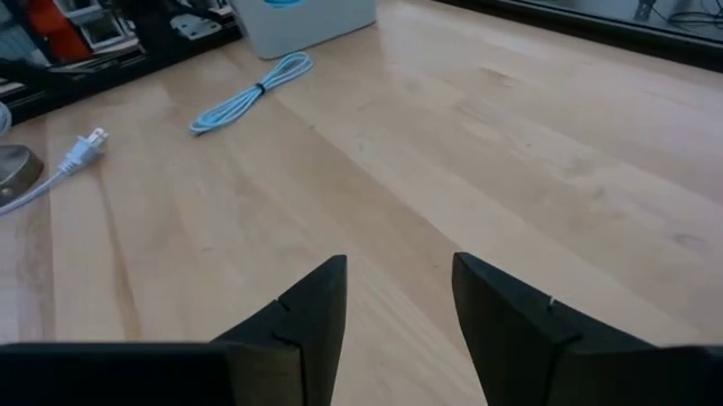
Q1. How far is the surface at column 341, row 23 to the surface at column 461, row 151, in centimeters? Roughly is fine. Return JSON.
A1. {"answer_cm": 30}

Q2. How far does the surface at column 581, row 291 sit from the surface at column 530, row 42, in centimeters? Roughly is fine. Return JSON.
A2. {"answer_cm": 32}

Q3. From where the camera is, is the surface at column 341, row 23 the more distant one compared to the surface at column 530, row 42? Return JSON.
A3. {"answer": true}

